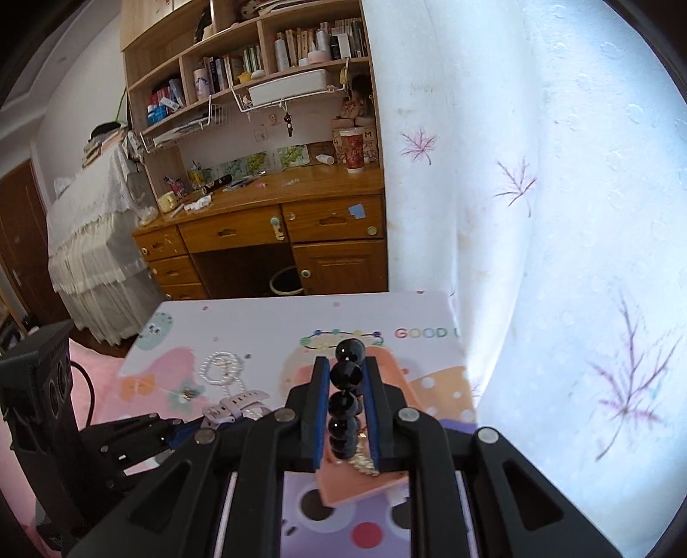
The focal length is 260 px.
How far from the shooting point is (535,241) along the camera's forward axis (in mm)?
118

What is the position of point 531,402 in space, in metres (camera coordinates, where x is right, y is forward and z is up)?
(0.125, 0.132, -0.071)

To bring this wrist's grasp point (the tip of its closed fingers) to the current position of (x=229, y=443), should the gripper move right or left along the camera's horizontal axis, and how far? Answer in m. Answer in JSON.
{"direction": "left", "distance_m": 0.037}

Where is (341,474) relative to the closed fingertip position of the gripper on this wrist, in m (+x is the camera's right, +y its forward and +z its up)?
(-0.004, 0.119, -0.165)

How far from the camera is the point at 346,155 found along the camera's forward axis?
0.879 metres

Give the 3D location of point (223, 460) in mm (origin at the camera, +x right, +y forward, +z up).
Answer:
(-37, 63, -50)

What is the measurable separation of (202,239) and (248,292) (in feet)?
1.786

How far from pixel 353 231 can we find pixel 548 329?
0.784 m

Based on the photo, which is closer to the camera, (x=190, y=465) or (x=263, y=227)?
(x=190, y=465)

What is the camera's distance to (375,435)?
2.94 inches

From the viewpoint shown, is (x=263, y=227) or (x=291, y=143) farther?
(x=291, y=143)

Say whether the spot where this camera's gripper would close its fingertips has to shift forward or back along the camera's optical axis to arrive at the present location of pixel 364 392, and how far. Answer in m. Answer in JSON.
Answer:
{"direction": "back", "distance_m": 0.031}

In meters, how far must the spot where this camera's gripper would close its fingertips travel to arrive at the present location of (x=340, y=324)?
0.308

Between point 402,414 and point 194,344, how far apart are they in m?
0.475

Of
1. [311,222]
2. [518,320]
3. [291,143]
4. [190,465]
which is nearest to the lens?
[190,465]

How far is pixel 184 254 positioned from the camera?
3.289ft

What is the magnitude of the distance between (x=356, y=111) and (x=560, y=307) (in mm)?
1157

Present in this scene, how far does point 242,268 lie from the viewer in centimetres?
136.8

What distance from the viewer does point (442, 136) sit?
0.343m

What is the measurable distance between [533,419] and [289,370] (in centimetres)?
32.6

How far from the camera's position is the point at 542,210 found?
0.105 metres

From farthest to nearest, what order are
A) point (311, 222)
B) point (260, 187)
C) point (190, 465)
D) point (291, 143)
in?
point (291, 143) → point (260, 187) → point (311, 222) → point (190, 465)

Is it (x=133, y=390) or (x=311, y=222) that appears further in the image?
(x=311, y=222)

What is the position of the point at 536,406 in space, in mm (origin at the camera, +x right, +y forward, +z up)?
(124, 125, -71)

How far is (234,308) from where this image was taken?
504 mm

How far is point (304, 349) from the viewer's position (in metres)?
0.406

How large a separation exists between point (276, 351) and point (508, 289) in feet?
1.145
